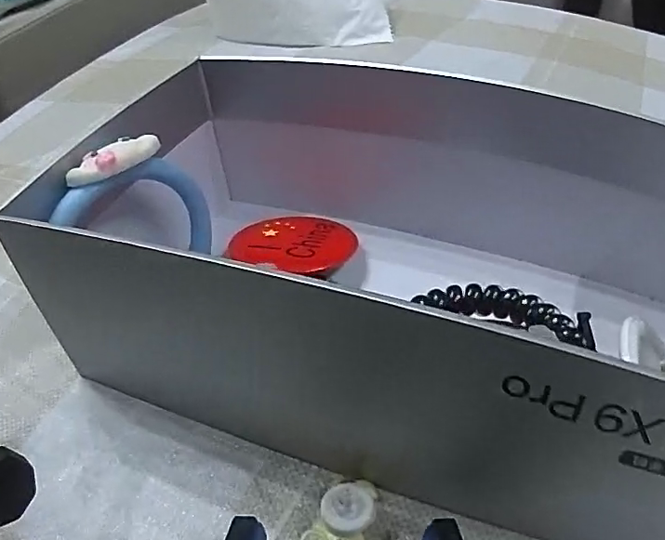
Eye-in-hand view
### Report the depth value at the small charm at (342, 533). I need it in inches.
4.5 in.

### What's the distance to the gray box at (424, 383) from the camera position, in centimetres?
Its depth is about 9.6 cm.

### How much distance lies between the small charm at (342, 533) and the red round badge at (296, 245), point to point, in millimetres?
Straight line: 93 mm.

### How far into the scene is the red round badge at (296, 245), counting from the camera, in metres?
That's 0.180 m.

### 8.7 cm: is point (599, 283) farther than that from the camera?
yes

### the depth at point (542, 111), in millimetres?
Its depth is about 149 mm.

